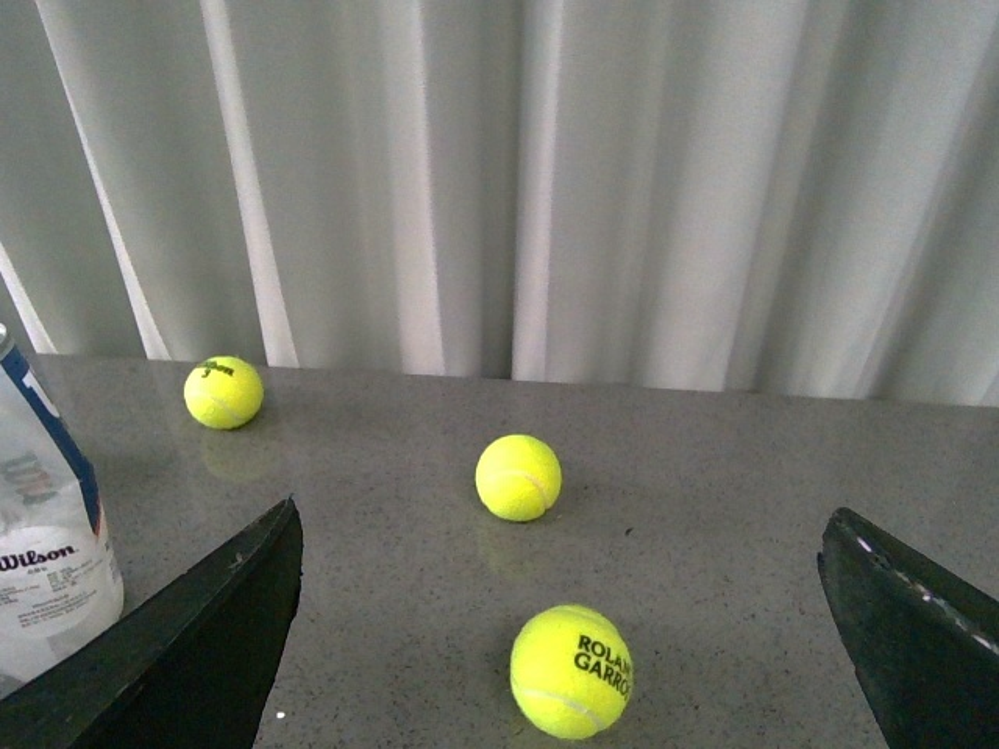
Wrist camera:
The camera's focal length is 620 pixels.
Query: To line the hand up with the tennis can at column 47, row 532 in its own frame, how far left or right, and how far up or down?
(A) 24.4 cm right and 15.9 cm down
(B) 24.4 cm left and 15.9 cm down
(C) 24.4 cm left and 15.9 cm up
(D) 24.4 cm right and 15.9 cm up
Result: B
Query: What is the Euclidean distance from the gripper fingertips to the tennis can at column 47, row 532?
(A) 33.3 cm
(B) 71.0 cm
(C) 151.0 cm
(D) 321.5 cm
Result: A
